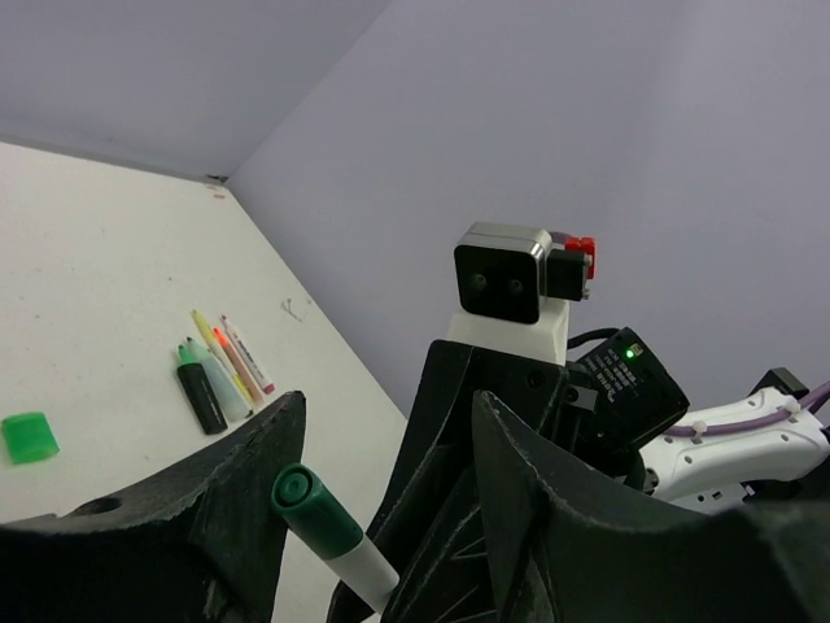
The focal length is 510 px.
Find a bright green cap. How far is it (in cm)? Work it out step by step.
Location: (29, 436)
Edges: (22, 414), (36, 461)
Span in the image = sqrt((36 - 22)^2 + (461 - 414)^2) = 49 px
Physical span ≈ 3.4 cm
Distance from the camera = focal length * physical span / span in the image = 510 * 3.4 / 49 = 35.4 cm
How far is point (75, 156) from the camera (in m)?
0.620
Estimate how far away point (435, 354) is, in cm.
23.2
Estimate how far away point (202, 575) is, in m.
0.072
